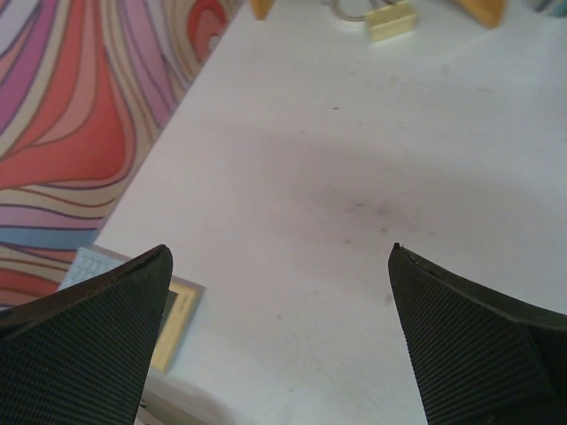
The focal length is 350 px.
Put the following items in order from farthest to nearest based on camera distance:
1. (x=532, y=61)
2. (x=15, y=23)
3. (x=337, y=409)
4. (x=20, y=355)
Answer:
(x=532, y=61)
(x=15, y=23)
(x=337, y=409)
(x=20, y=355)

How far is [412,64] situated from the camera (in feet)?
1.277

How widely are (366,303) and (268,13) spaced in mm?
418

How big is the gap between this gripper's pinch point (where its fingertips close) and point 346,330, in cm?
17.5

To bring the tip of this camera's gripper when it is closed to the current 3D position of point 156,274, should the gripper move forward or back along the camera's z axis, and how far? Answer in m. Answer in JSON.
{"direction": "back", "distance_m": 0.018}

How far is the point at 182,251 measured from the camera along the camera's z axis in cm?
36.8

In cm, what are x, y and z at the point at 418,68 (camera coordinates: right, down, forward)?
(15.0, -16.0, 38.5)

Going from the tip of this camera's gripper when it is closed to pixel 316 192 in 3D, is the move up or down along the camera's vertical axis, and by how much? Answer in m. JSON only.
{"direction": "up", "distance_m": 0.038}

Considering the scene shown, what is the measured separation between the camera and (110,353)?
0.096 meters

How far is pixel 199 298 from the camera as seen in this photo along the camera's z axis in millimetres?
341

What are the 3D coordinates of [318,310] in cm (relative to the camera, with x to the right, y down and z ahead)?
(3.1, 8.7, 30.7)

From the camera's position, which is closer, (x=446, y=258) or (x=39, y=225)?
(x=446, y=258)

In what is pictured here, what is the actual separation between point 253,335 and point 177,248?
0.127 m

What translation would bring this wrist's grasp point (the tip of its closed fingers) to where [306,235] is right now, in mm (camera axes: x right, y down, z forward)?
(23, 5, 189)

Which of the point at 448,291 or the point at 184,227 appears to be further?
the point at 184,227

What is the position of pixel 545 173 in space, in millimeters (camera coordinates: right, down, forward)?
(230, -34, 303)

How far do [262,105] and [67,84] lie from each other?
22.1 centimetres

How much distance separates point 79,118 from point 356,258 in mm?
360

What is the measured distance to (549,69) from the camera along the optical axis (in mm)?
343

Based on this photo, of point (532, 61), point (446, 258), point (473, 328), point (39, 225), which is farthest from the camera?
point (39, 225)

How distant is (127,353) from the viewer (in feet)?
0.348

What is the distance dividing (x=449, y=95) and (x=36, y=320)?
1.291 ft

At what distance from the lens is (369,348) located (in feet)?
0.932

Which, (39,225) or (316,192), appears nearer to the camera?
(316,192)

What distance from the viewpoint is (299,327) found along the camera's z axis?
1.002ft

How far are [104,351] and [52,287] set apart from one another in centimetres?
43.5

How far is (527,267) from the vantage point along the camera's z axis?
0.910ft
